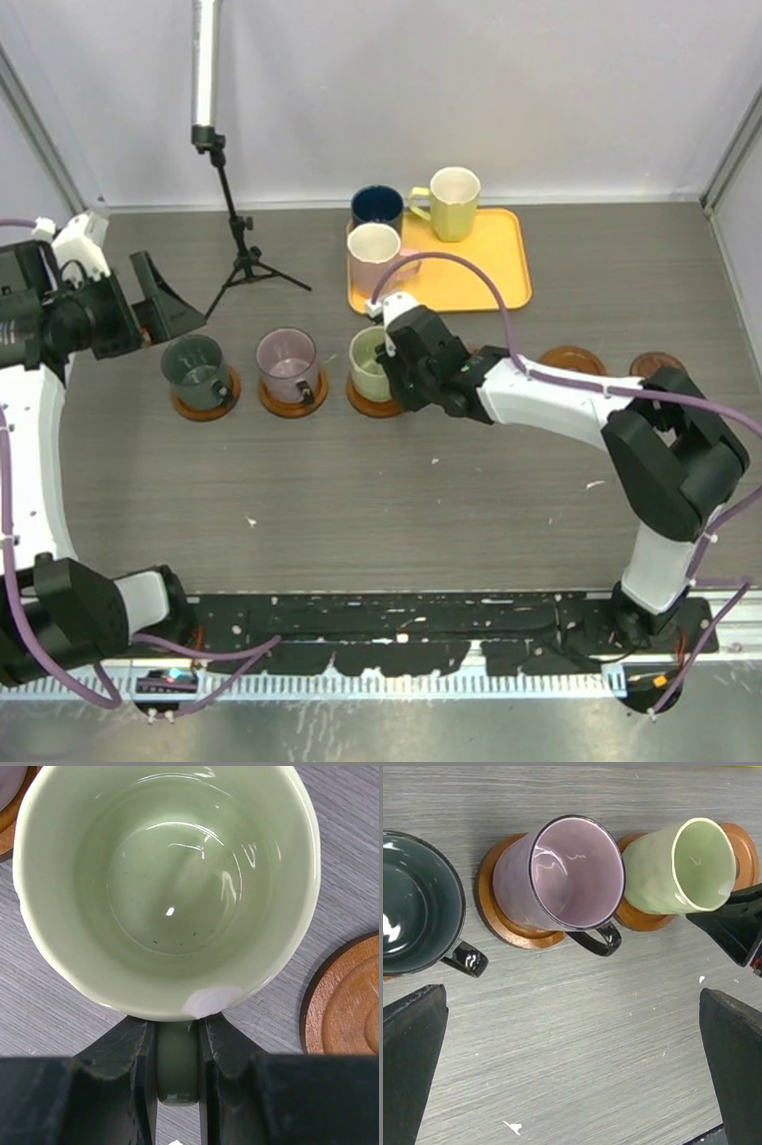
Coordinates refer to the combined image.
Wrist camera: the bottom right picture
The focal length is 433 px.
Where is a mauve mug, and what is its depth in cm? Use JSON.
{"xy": [560, 883], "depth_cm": 41.4}
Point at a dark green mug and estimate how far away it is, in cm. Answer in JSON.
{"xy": [387, 901], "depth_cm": 33.6}
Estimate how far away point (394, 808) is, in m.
0.354
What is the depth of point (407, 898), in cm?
34.2
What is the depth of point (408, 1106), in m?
0.117
